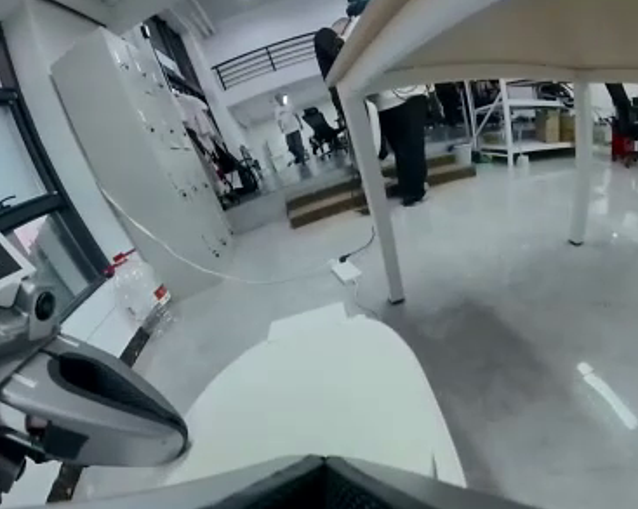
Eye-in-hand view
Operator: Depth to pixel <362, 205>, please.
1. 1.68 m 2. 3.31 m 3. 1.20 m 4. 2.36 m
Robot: 4. 2.36 m
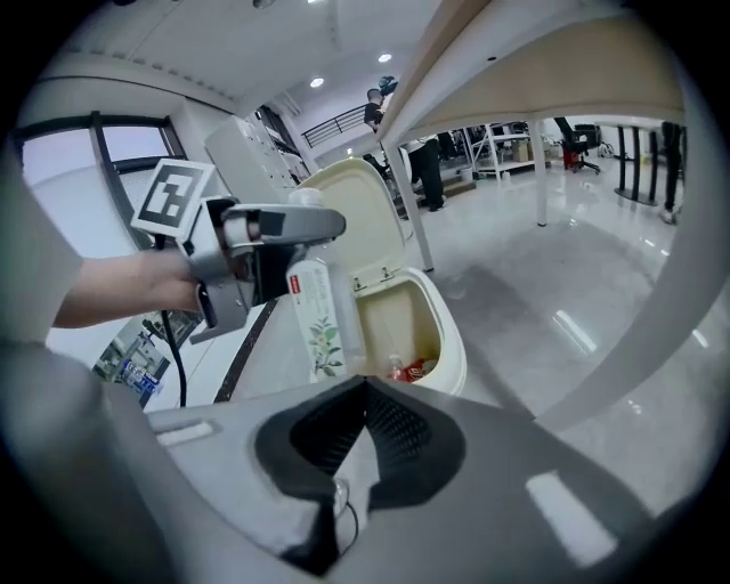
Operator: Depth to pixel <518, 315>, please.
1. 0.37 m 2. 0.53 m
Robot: 2. 0.53 m
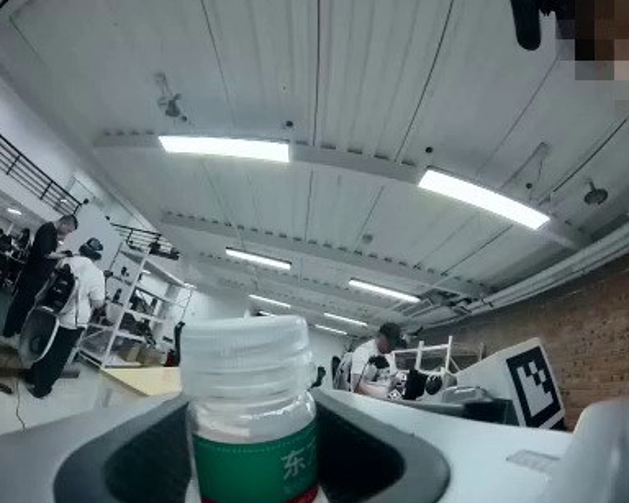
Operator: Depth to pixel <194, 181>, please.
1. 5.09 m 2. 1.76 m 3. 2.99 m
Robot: 3. 2.99 m
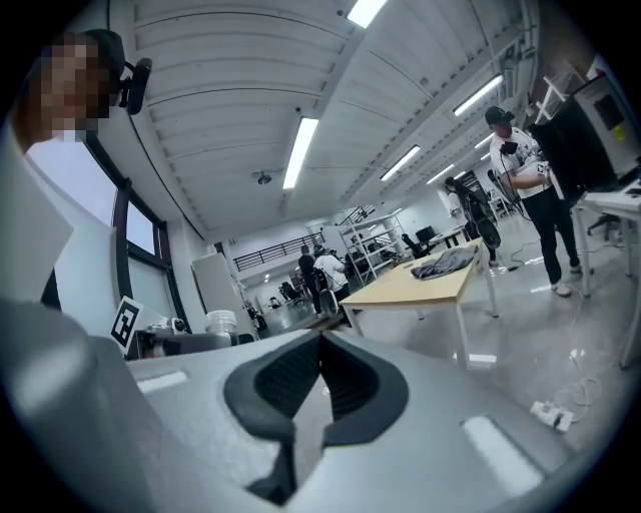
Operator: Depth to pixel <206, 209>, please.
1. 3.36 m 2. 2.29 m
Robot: 2. 2.29 m
